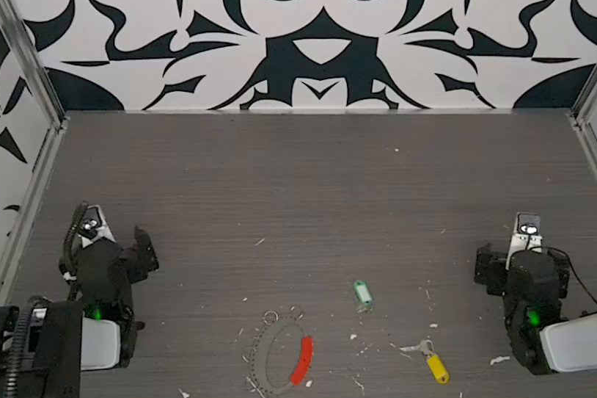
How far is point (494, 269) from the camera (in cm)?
87.9
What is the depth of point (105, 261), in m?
0.733
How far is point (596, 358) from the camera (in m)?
0.603
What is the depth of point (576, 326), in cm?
63.5
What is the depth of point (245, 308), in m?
0.942
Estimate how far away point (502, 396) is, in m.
0.847
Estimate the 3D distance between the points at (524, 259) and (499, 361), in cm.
21.6
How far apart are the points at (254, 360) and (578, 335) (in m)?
0.471
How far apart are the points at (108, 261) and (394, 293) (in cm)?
48.6
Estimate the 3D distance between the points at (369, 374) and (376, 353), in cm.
3.6
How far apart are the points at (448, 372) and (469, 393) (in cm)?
4.2
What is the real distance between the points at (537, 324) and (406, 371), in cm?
22.2
